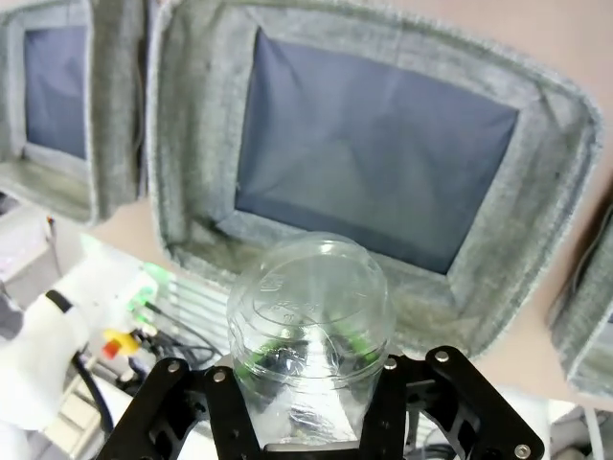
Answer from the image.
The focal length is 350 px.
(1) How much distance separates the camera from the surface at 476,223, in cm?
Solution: 26.3 cm
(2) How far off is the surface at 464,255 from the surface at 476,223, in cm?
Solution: 3.0 cm
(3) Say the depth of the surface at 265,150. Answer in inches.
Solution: 11.3 in
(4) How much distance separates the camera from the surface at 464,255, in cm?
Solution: 27.7 cm
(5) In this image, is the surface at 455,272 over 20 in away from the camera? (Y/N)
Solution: N
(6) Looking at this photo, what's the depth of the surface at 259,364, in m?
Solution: 0.106 m
